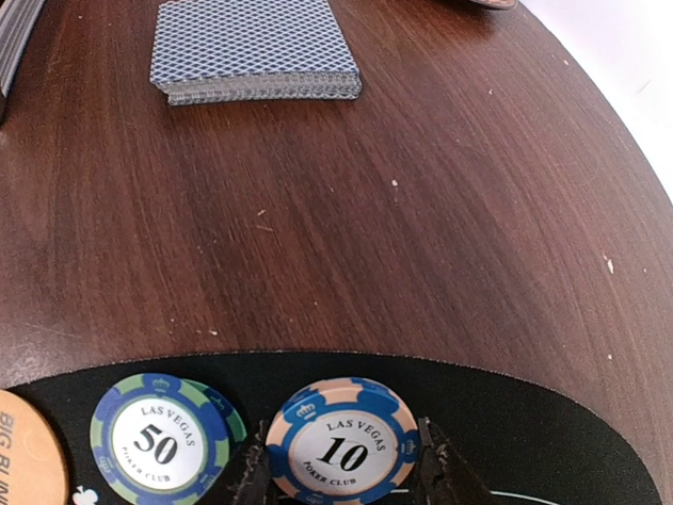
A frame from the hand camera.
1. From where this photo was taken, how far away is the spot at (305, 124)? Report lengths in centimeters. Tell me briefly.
Roughly 14.5 cm.
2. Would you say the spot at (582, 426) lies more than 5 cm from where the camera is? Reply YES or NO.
YES
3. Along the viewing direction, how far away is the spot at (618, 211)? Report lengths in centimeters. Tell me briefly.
Roughly 19.1 cm from the viewpoint.
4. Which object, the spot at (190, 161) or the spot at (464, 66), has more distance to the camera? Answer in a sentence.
The spot at (464, 66) is deeper.
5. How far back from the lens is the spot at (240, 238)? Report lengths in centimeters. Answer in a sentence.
The spot at (240, 238) sits about 12.0 cm away.
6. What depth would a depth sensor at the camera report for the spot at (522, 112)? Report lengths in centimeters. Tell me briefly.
19.5 cm or so.
